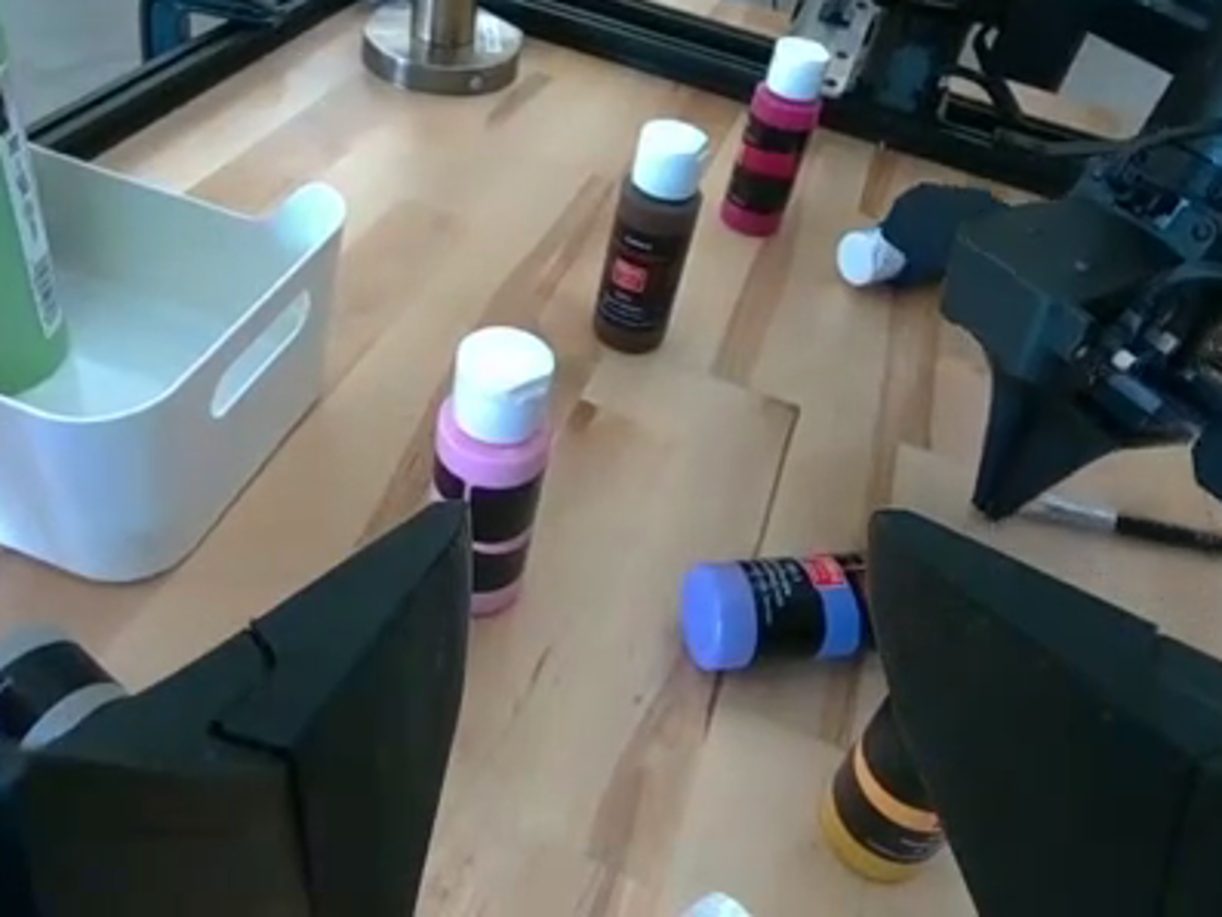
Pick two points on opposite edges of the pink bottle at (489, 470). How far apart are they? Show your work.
True span ≈ 3.1 cm
Endpoints: (435, 466), (542, 474)
Span in pixels = √((542 - 435)² + (474 - 466)²) = 107 px
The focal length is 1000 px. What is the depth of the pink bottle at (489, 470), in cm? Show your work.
Distance from the camera = focal length × true span / span in pixels = 1000 × 3.1 / 107 = 29.0 cm
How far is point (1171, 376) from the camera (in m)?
0.33
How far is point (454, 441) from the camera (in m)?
0.28
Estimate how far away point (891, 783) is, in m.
0.26
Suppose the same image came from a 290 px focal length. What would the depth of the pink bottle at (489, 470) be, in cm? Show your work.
Distance from the camera = focal length × true span / span in pixels = 290 × 3.1 / 107 = 8.4 cm
